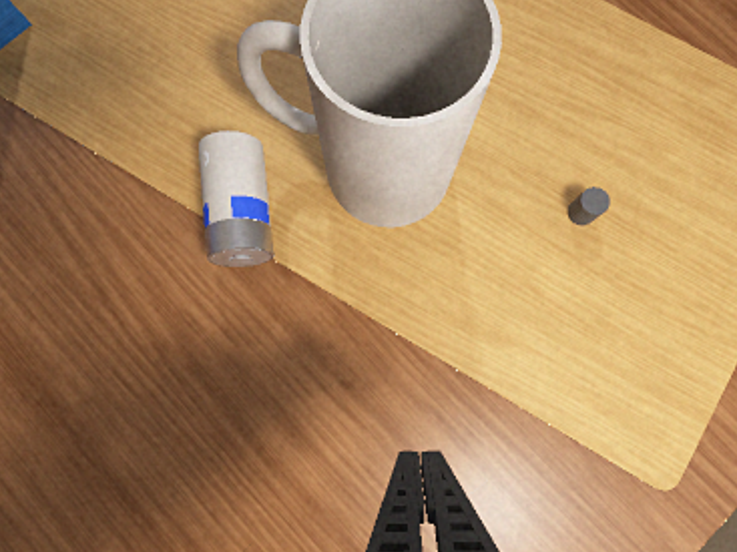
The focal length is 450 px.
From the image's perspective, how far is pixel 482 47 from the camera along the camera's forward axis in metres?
0.18

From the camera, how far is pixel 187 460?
22.8 cm

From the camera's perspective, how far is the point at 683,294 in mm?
246

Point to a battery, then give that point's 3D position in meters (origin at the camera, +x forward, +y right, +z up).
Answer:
[235,199], at (0.225, -0.064, 0.036)

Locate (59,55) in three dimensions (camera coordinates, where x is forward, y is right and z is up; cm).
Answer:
(28.1, -18.2, 12.8)

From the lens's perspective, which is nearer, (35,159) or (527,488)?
(527,488)

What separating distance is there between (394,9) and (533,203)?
12.3 cm

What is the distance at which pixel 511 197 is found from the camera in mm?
259

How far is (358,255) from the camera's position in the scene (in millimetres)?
252

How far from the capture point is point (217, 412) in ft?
0.77

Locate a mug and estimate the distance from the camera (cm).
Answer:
(390, 65), 23.1 cm

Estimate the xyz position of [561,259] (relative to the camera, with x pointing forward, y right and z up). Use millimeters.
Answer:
(251, 106, 8)

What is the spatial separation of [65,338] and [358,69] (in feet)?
0.68

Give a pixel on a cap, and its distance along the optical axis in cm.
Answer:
(589, 205), 24.0 cm

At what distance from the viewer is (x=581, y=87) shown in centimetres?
27.5

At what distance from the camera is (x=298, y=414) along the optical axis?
233mm

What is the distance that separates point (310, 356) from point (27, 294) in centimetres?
15.9

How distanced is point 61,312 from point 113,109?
0.12 meters
